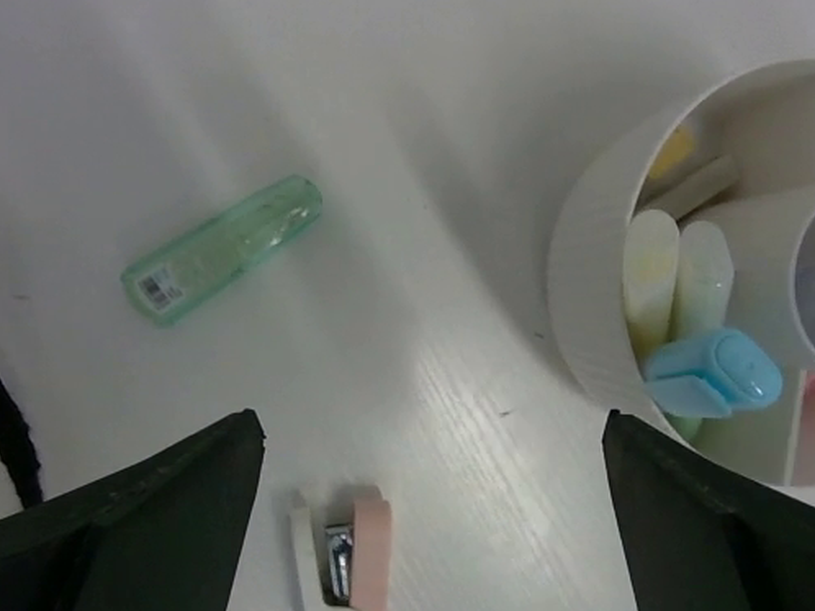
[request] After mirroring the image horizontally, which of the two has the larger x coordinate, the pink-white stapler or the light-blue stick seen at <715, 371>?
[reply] the pink-white stapler
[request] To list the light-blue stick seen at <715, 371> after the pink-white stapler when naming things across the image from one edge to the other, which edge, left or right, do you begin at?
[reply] left
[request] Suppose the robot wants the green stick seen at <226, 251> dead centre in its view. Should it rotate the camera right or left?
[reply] left
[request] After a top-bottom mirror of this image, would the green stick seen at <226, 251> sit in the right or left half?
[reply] left
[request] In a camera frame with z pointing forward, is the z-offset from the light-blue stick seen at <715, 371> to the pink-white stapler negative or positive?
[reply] positive
